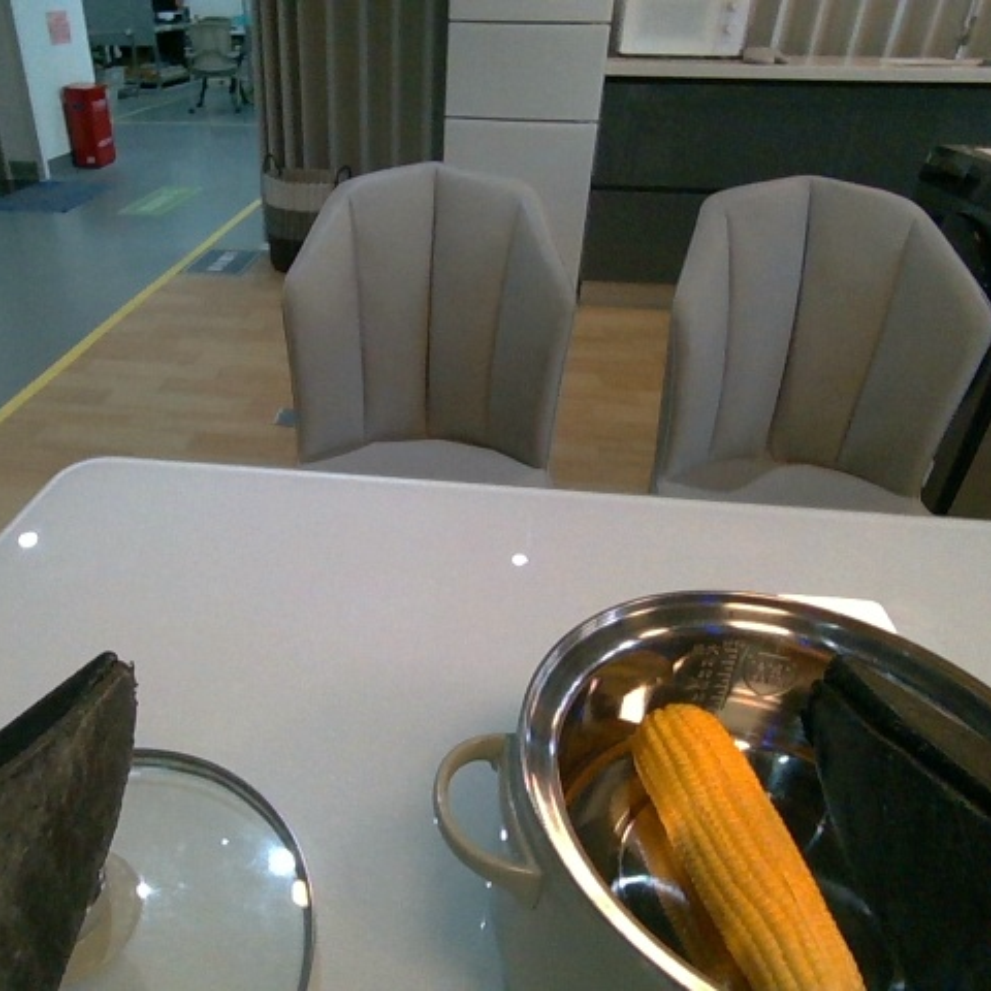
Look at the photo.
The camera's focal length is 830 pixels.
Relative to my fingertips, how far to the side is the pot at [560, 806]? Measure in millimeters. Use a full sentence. The lateral offset of the pot at [560, 806] from the gripper fingertips is 59 millimeters to the right.
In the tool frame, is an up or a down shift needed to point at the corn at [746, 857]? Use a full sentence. In the gripper's frame, the vertical direction toward the corn at [746, 857] is down.
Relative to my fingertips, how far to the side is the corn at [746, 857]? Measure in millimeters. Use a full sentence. The lateral offset of the corn at [746, 857] from the gripper fingertips is 145 millimeters to the right.
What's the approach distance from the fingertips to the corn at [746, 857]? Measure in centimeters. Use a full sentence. The gripper's remaining advance to be level with the corn at [746, 857] is 15.4 centimeters.
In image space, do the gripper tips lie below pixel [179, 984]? No.
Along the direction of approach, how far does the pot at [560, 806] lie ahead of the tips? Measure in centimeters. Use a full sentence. Moving straight along its axis, the tool tip reaches the level of the pot at [560, 806] after 14.8 centimeters.
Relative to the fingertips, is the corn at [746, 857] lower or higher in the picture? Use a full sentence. The corn at [746, 857] is lower in the picture.
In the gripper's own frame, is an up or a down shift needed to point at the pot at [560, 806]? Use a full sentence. For pointing at the pot at [560, 806], the required vertical shift in the gripper's own frame is down.
